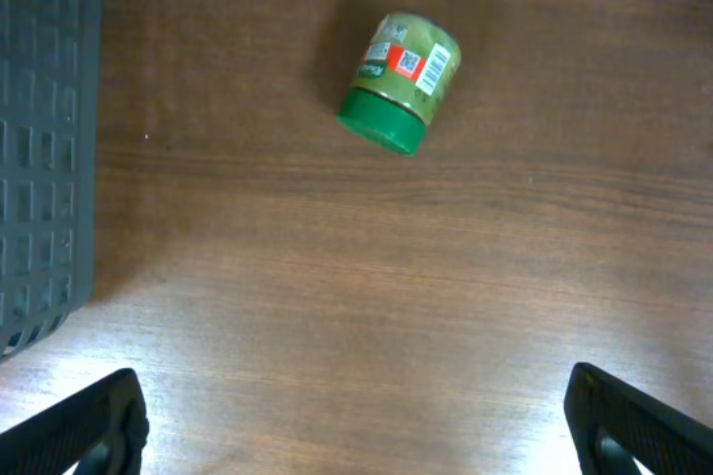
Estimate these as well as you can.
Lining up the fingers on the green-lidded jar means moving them 3 centimeters to the right and 4 centimeters up.
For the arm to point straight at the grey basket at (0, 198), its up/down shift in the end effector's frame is 2 centimeters down.
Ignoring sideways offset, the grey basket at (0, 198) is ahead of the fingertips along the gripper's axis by 18 centimeters.
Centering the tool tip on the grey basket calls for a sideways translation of 22 centimeters to the left.
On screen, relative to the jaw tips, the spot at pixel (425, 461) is lower.
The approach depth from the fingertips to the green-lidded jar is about 24 centimeters.
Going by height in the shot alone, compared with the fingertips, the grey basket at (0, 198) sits higher.
